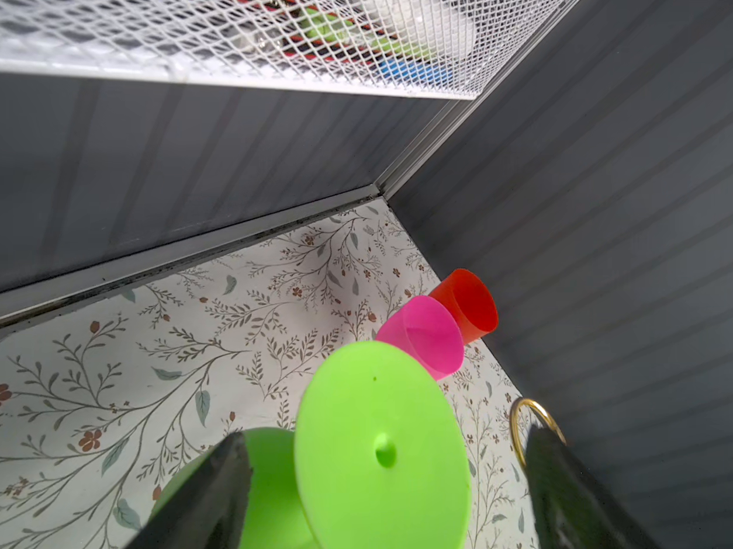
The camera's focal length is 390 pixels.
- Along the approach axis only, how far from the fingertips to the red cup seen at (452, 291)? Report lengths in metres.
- Around 0.336 metres
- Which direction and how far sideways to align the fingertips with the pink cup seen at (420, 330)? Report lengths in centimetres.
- Right 4.2 centimetres
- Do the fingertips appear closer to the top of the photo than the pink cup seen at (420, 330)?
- No
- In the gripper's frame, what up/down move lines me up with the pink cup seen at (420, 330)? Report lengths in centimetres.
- Down 21.5 centimetres
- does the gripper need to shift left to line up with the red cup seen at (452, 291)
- No
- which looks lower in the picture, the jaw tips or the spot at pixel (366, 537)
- The spot at pixel (366, 537)
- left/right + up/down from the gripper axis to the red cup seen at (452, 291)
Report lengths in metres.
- Right 0.083 metres, down 0.194 metres
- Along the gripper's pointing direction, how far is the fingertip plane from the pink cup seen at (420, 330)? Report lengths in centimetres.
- Around 29.5 centimetres
